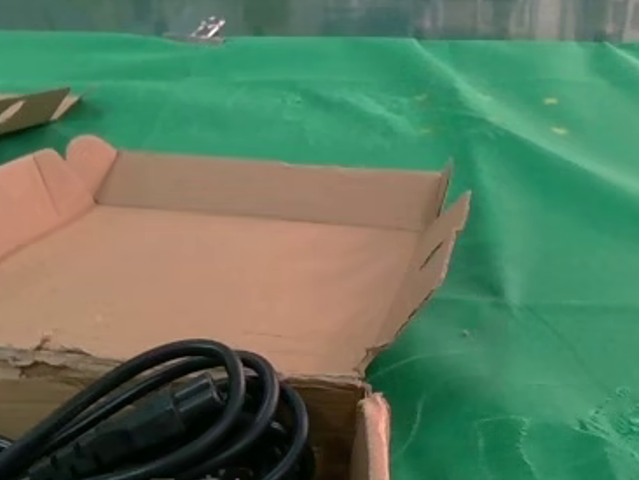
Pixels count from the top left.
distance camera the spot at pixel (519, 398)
about 31.0 centimeters
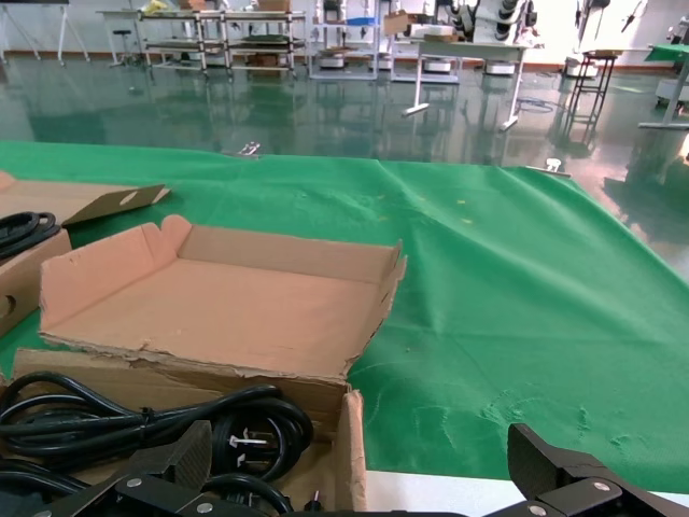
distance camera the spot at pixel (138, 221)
about 51.4 centimeters
